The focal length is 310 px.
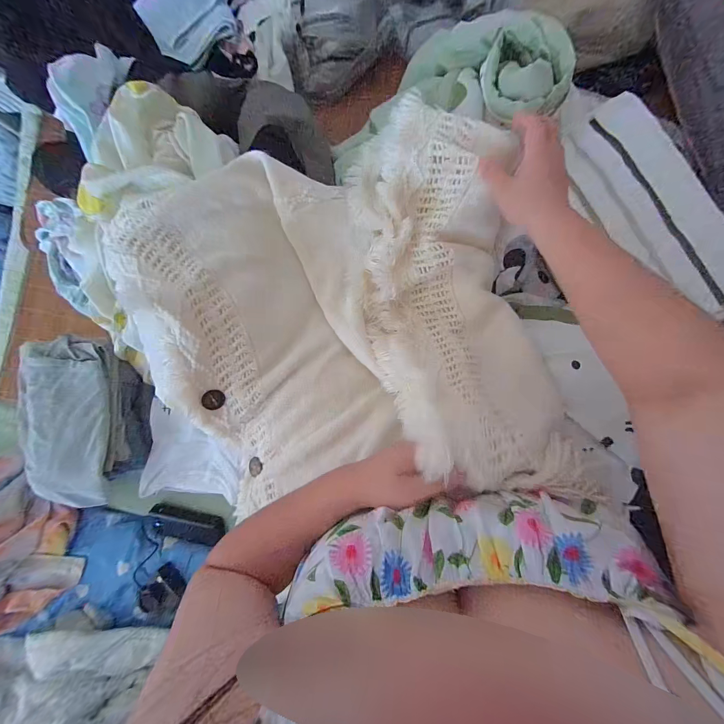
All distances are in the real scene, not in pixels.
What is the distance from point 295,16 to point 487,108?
1.656ft

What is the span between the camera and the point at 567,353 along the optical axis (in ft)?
1.35

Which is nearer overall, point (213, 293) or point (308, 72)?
point (213, 293)

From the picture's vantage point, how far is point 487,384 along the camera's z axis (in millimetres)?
388

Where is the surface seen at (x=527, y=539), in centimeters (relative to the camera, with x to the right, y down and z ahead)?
(12.3, 13.2, 23.2)

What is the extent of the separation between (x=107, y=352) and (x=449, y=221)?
0.63m

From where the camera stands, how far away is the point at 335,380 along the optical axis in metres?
0.45

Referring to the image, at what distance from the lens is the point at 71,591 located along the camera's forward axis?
2.193ft

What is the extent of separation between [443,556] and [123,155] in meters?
0.66

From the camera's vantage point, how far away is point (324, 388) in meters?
0.44

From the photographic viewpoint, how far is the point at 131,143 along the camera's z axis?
17.39 inches

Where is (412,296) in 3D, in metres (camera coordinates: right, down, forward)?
(0.077, -0.099, 0.472)

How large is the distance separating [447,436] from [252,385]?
0.28m

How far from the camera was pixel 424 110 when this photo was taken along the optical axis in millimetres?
409

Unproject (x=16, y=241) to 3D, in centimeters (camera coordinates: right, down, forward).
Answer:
(-87.9, -30.6, 79.0)

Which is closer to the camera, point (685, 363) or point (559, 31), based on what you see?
point (685, 363)

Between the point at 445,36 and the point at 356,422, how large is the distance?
58.0 centimetres

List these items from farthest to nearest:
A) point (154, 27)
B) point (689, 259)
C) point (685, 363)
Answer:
1. point (154, 27)
2. point (689, 259)
3. point (685, 363)

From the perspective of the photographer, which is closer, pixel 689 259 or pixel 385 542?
pixel 385 542

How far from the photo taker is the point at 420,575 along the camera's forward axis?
22.9 cm

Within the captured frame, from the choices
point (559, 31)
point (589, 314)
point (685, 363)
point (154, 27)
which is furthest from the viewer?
point (154, 27)

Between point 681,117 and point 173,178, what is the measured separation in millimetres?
775

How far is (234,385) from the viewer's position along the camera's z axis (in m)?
0.43
